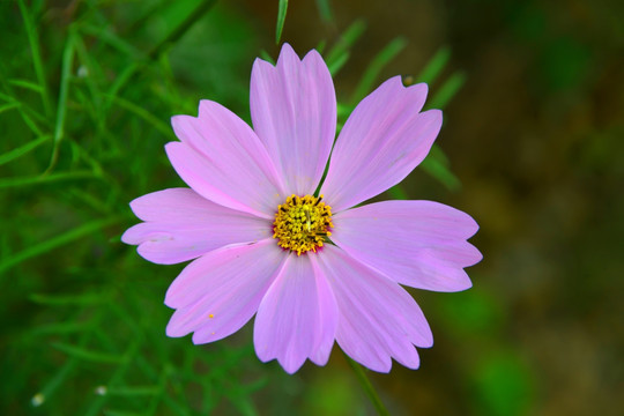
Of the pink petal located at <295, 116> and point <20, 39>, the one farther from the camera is point <20, 39>.
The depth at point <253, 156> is 20 centimeters.
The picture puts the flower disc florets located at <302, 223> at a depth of 21 centimeters.
